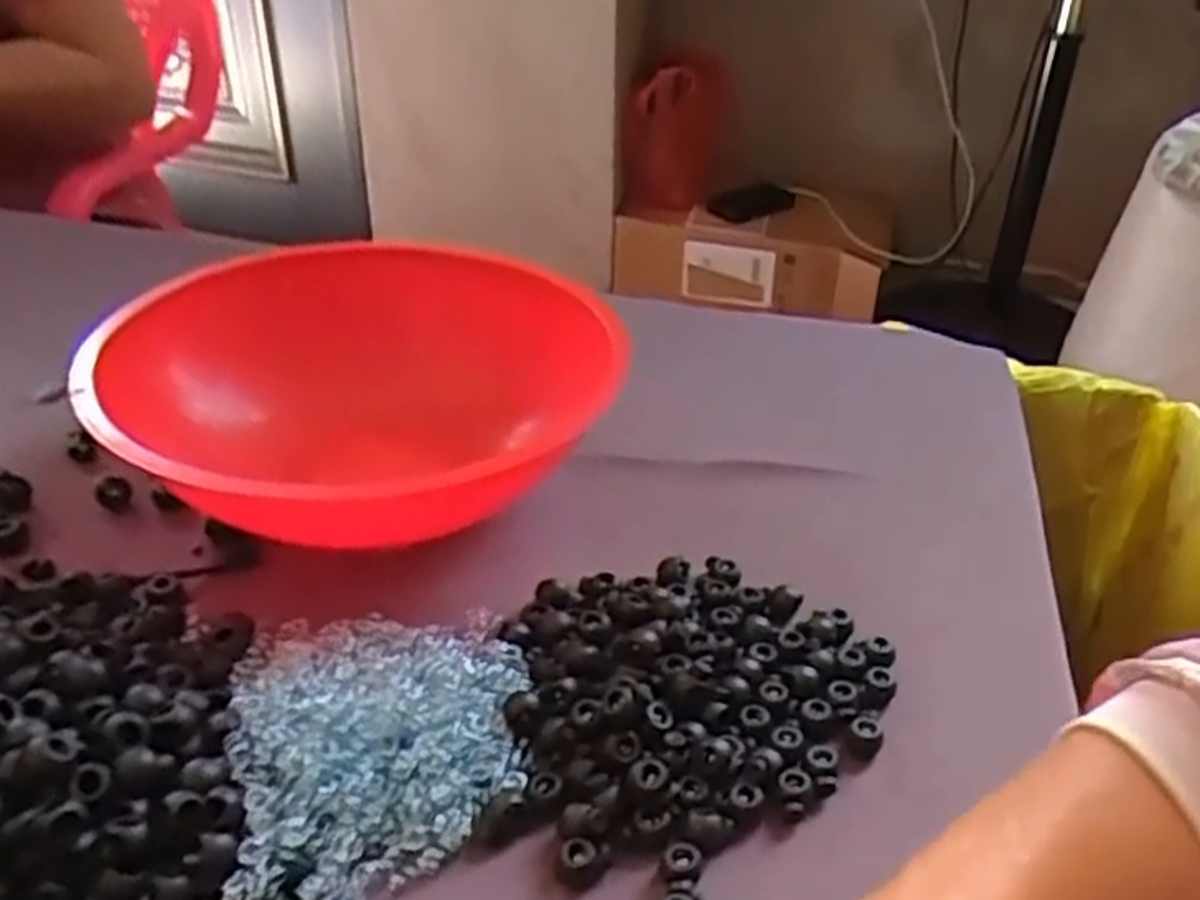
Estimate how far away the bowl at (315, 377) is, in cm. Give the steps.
Edge pixels: (66, 374), (626, 374)
Real size ~ 29.1 cm
Apparent size = 626 - 66 = 560 px
Focal length ~ 1070 px
Distance = focal length * real size / apparent size = 1070 * 29.1 / 560 = 55.6 cm
